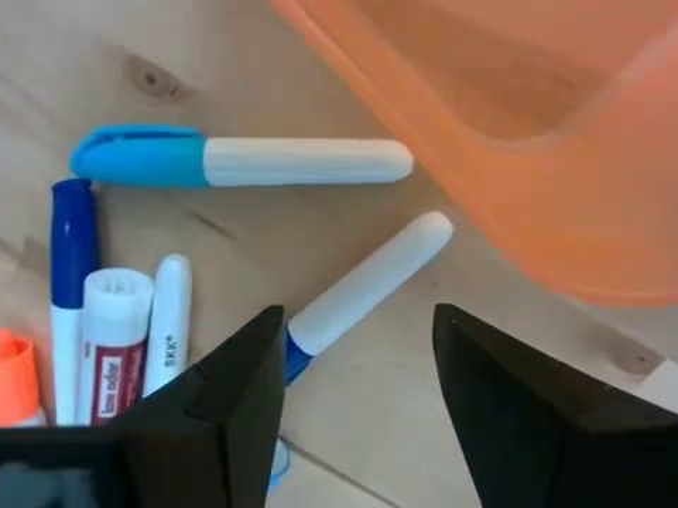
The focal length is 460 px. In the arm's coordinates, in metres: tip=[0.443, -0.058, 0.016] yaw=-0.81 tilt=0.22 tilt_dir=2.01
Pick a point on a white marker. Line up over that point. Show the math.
White marker: pixel (363, 288)
Spot straight below the gripper: (376, 308)
Error right in the picture ≈ -0.004 m
Error up in the picture ≈ 0.005 m
Picture right, in the arm's axes = (cos(yaw), sin(yaw)) = (cos(-0.81), sin(-0.81)) = (0.689, -0.724)
Picture up, in the arm's axes = (-sin(yaw), cos(yaw)) = (0.724, 0.689)
Move = error right · picture right + error up · picture up = -0.004 · (0.689, -0.724) + 0.005 · (0.724, 0.689) = (0.001, 0.006) m
Goal = tip + move = (0.443, -0.058) + (0.001, 0.006) = (0.444, -0.052) m
Length of the move = √(0.001² + 0.006²) = 0.006 m
Lined up before moving (within 0.02 m)? 0.006 < 0.02, so yes
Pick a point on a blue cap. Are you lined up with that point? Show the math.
Blue cap: pixel (147, 158)
Spot straight below the gripper: (376, 308)
Error right in the picture ≈ -0.058 m
Error up in the picture ≈ 0.038 m
Picture right, in the arm's axes = (cos(yaw), sin(yaw)) = (cos(-0.81), sin(-0.81)) = (0.689, -0.724)
Picture up, in the arm's axes = (-sin(yaw), cos(yaw)) = (0.724, 0.689)
Move = error right · picture right + error up · picture up = -0.058 · (0.689, -0.724) + 0.038 · (0.724, 0.689) = (-0.012, 0.068) m
Goal = tip + move = (0.443, -0.058) + (-0.012, 0.068) = (0.431, 0.010) m
Length of the move = √((-0.012)² + 0.068²) = 0.069 m
Lined up (within 0.02 m)? 0.069 ≥ 0.02, so no
